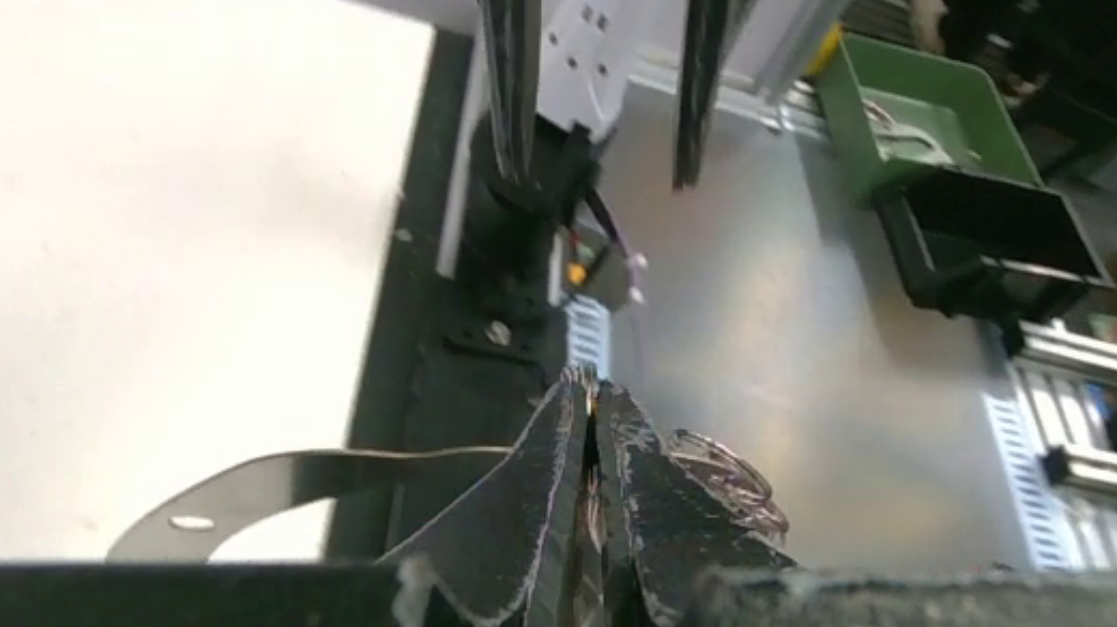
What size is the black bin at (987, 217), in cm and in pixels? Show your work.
Physical size ≈ 14.4 cm
Edges: (966, 173), (1022, 321)
Size in pixels = sqrt((1022 - 966)^2 + (321 - 173)^2) = 158 px
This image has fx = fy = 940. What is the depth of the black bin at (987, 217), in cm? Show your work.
Depth = focal length * physical size / size in pixels = 940 * 14.4 / 158 = 85.7 cm
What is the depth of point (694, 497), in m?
0.097
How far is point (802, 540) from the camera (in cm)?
62.9
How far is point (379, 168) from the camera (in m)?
0.699
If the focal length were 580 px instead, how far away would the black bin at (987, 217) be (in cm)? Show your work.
Depth = focal length * physical size / size in pixels = 580 * 14.4 / 158 = 52.9 cm
